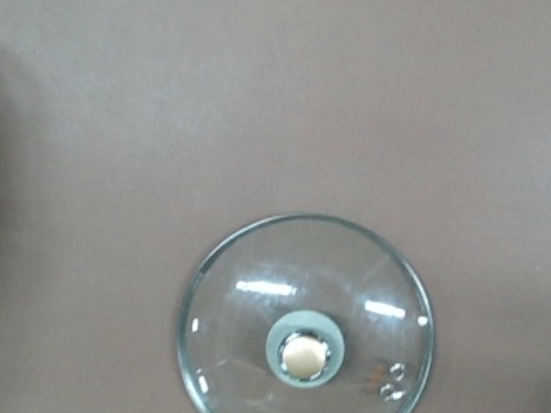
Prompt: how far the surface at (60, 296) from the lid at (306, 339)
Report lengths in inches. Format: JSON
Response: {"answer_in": 9.6}

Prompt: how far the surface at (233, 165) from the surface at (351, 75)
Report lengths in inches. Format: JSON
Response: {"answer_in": 5.4}

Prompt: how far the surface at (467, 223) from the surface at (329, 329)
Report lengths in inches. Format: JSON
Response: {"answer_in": 6.4}

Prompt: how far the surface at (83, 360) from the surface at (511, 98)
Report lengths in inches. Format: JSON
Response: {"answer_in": 18.7}

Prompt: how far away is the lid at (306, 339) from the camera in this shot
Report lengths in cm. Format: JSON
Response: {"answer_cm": 54.8}

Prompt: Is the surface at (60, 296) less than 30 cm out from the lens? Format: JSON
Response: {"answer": false}

